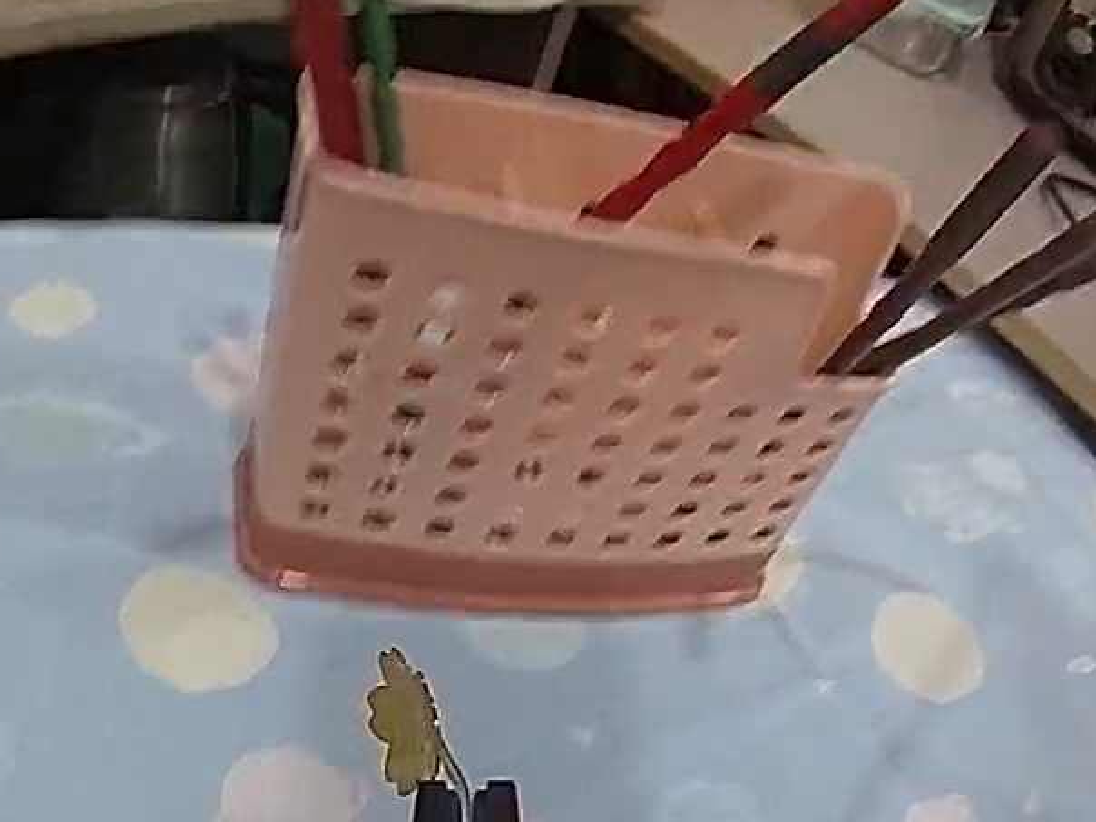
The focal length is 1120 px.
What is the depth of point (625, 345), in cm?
28.3
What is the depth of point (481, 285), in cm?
26.5
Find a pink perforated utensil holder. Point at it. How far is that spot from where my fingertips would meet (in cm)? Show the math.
Where the fingertips would meet: at (465, 812), depth ≈ 13.1 cm
Pink perforated utensil holder: at (510, 403), depth ≈ 29.6 cm
Forward = object depth − fingertip depth = 29.6 − 13.1 = 16.5 cm
Right of the fingertips ≈ 1.2 cm
Down from the fingertips ≈ -6.6 cm
Straight-line distance = √(forward² + right² + down²) = √(16.5² + 1.2² + (-6.6)²) = 17.8 cm
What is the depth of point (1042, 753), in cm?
37.0
